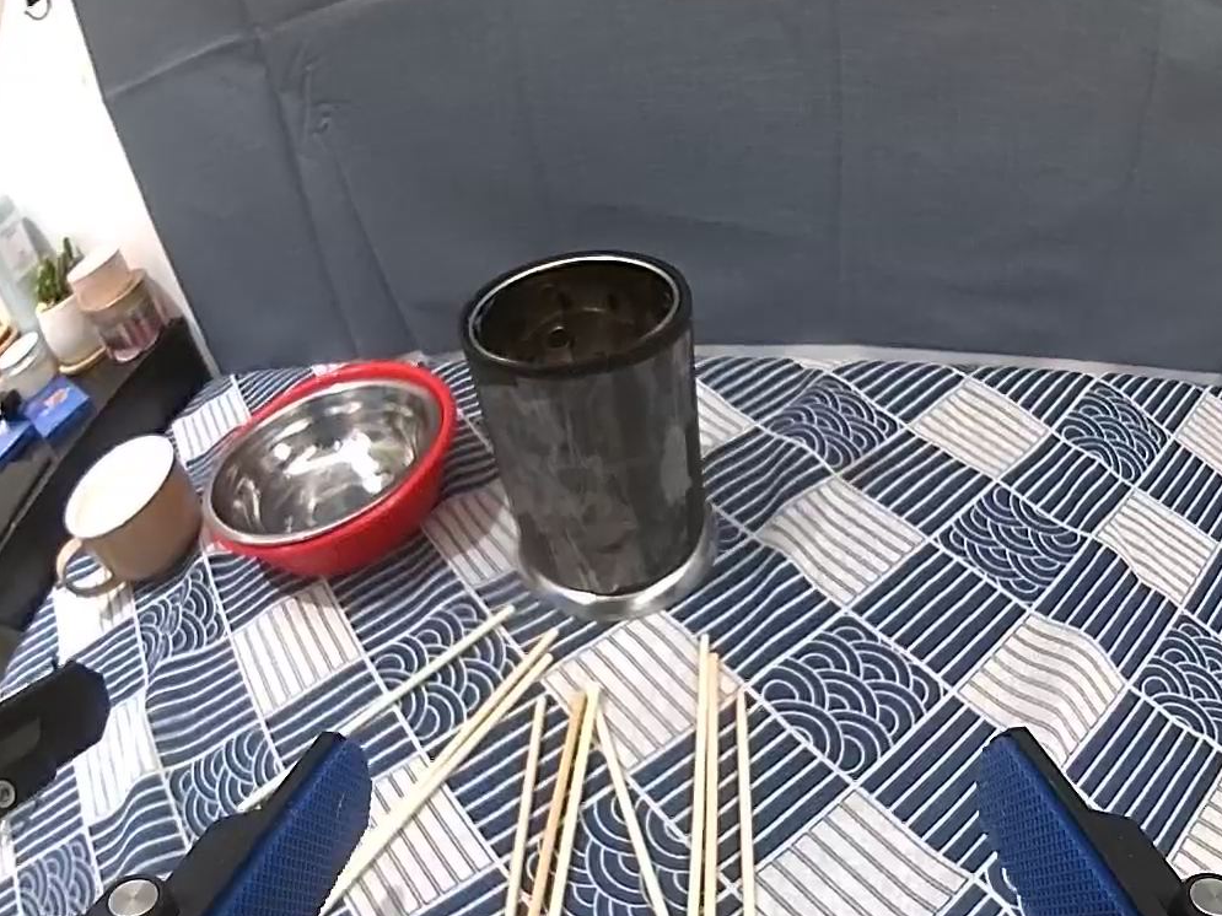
Q: Across the image, toward the patterned cloth near (1126,566), which way does the red bowl near (355,544) need to go? Left or right?
A: right
Q: Looking at this image, is the black cylindrical holder near (620,461) narrow enough for a gripper whose fingers open to 5 cm?
A: no
Q: Looking at this image, is the beige mug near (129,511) placed to the right or the left of the black cylindrical holder near (620,461)?
A: left
